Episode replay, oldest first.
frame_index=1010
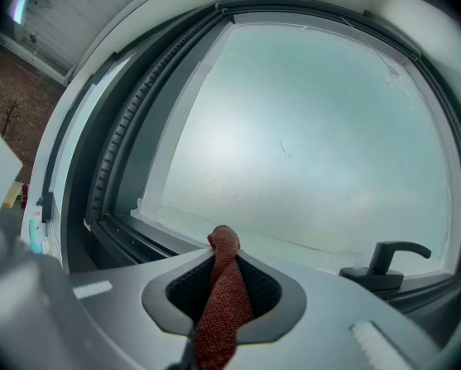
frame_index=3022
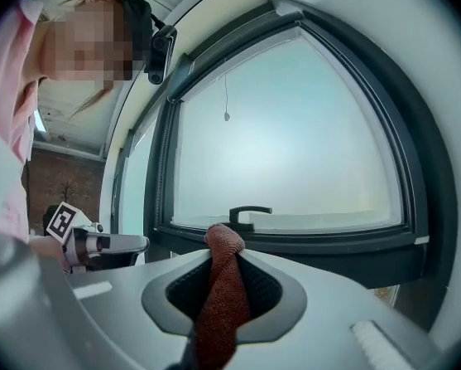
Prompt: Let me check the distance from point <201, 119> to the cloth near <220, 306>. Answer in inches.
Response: 26.2

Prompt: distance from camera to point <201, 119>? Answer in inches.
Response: 22.5

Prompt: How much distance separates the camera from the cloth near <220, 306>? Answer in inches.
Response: 2.8

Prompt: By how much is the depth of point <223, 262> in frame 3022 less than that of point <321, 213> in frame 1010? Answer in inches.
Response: 2.1

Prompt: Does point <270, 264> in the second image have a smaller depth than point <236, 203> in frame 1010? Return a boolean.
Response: true

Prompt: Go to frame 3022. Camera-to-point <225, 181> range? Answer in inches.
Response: 16.4

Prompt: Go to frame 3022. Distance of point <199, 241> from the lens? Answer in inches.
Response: 13.9

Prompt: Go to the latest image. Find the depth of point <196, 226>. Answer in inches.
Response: 16.9

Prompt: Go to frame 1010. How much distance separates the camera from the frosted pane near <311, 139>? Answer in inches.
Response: 6.3

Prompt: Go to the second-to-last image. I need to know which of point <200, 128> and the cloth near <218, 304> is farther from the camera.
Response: point <200, 128>

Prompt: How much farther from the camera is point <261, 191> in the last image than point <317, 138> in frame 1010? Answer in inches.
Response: 7.1

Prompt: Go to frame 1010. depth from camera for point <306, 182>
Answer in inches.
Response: 5.9

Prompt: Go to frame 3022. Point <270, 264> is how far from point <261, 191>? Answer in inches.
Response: 10.9

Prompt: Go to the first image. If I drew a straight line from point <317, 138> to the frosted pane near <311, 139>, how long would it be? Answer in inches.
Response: 0.4

